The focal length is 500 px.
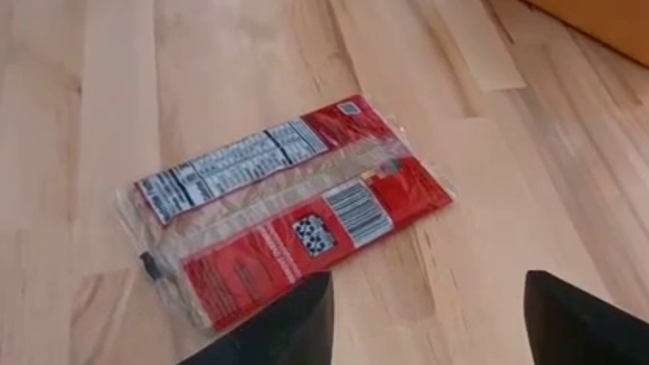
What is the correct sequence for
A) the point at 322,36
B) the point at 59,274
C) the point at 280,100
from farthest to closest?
the point at 322,36 → the point at 280,100 → the point at 59,274

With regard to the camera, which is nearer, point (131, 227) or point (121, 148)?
point (131, 227)

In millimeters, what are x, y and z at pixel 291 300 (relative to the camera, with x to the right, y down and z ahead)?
(-6, 21, 89)

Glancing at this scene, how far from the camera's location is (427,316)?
0.273 m

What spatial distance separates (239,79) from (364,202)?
0.137m

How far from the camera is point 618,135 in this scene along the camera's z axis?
365 mm

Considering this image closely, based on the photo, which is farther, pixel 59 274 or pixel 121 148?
pixel 121 148

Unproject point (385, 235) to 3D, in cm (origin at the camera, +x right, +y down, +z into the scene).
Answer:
(3.7, 3.1, 29.6)

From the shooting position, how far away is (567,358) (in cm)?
8.0

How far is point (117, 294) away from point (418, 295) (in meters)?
0.160

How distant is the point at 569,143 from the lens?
0.357 m

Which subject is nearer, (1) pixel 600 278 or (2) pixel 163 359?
(2) pixel 163 359

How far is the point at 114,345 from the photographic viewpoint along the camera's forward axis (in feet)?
0.844

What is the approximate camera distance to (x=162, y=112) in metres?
0.347

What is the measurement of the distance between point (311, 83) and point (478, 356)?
0.221 m

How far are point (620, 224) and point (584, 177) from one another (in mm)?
41

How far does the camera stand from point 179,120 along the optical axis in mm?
345

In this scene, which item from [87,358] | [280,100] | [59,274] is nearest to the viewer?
[87,358]

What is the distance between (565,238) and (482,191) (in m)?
0.062

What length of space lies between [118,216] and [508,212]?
0.776 ft

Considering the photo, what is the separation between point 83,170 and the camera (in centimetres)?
31.7

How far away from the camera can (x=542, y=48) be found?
1.371 ft

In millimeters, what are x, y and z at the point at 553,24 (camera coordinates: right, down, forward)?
(209, -144, 440)
